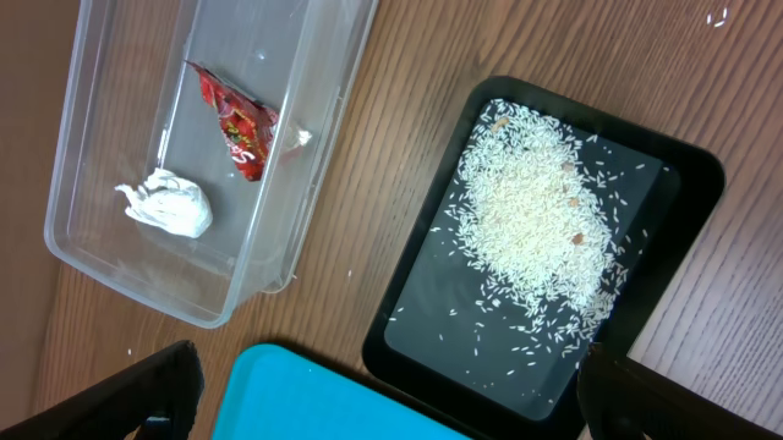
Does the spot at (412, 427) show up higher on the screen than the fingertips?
no
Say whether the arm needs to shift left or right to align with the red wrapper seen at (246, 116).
left
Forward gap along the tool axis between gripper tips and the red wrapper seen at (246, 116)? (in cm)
27.9 cm
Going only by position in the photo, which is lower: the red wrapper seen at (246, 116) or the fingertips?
the fingertips
